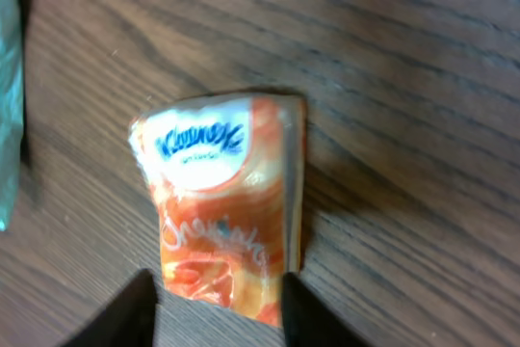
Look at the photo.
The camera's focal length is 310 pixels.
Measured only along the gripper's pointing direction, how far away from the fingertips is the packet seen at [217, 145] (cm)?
Around 1.2cm forward.

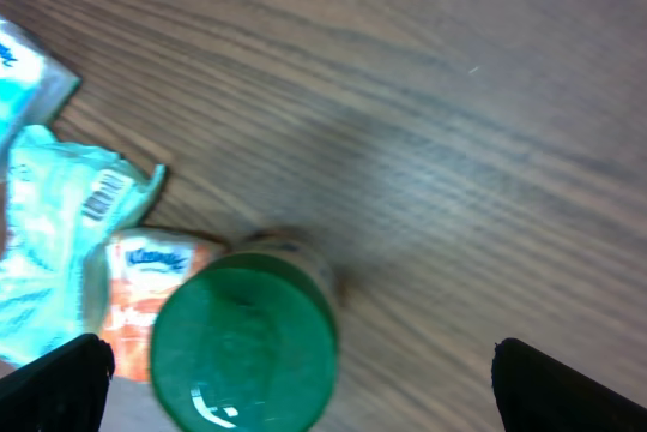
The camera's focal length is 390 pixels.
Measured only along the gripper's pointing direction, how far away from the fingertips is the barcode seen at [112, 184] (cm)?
Around 10.7cm forward.

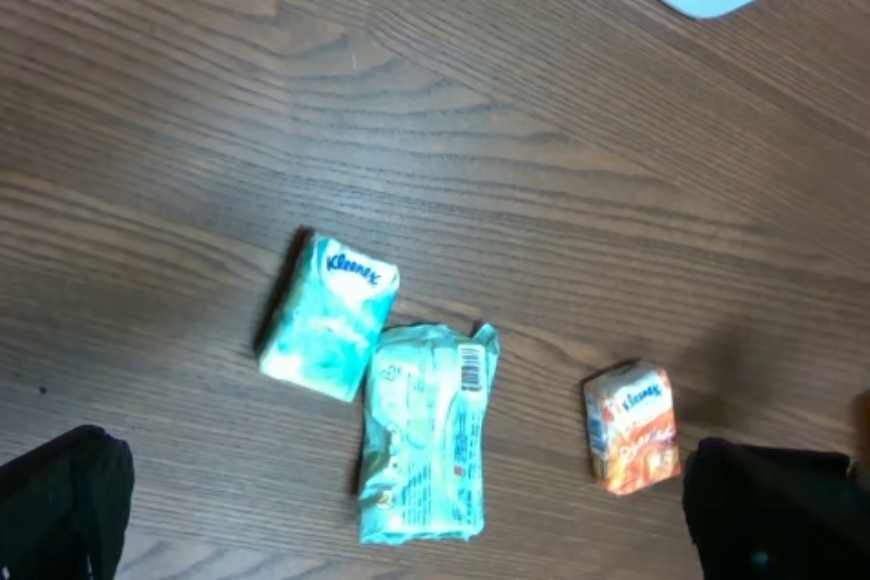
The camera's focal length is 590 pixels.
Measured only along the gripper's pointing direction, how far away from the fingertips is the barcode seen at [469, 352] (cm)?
Around 20.1cm forward.

